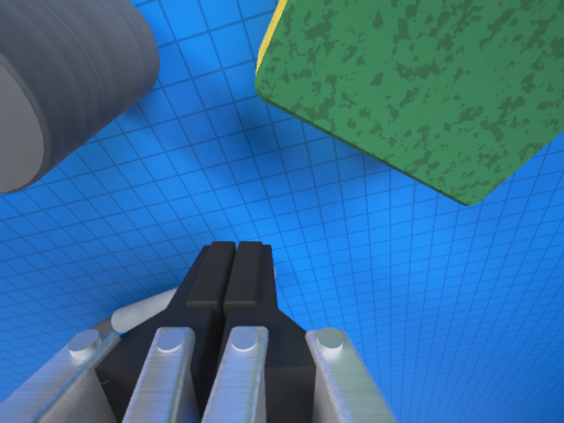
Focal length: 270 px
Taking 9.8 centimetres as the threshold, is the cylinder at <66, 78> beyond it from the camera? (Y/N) N
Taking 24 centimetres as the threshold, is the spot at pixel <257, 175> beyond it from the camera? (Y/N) N
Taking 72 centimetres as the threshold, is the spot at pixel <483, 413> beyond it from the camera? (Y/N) N
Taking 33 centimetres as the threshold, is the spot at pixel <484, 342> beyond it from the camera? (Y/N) N
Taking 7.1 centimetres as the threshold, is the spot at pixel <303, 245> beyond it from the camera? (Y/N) Y
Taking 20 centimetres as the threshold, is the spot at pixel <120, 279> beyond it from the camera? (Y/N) N
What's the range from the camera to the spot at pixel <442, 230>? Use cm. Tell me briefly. The spot at pixel <442, 230> appears at a camera distance of 13.3 centimetres.
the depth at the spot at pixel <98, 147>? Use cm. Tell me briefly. From the lens, the spot at pixel <98, 147> is about 9.8 centimetres away.
